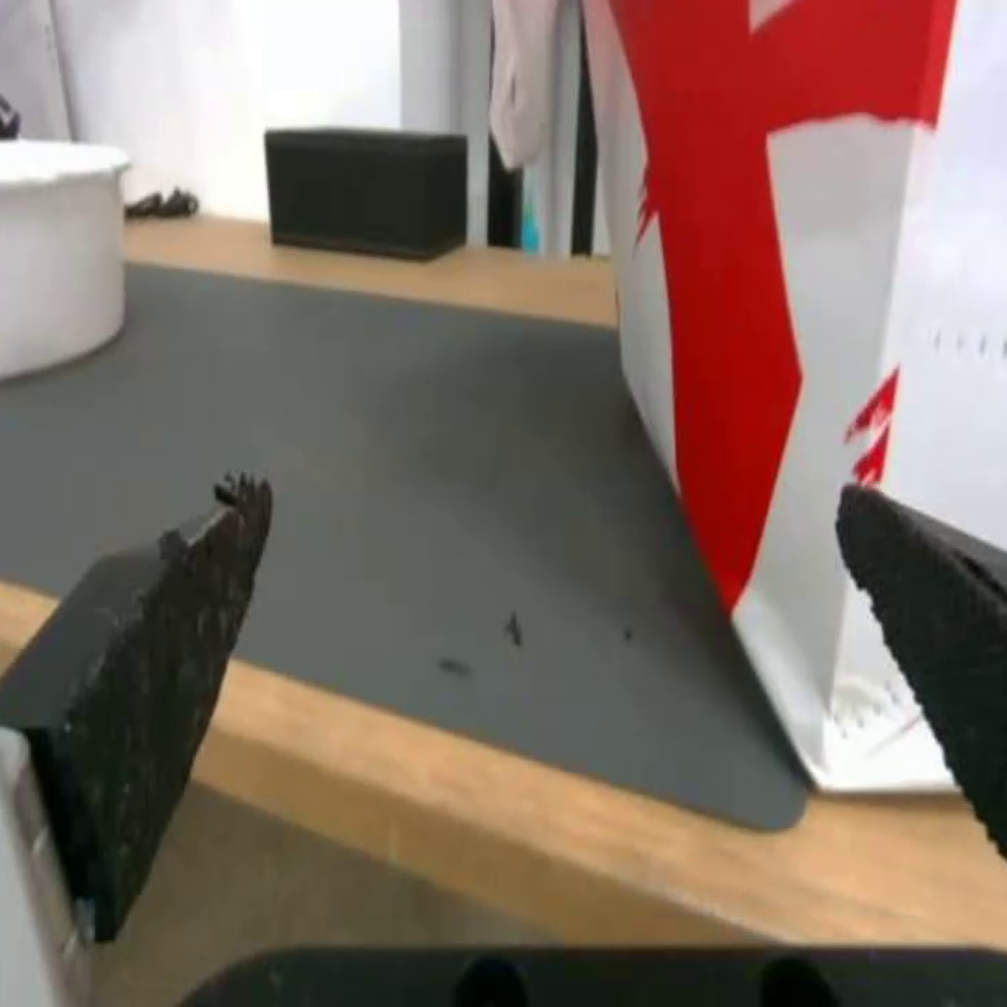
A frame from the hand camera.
Can u tell how long the black box is
[inches] Round it.
9
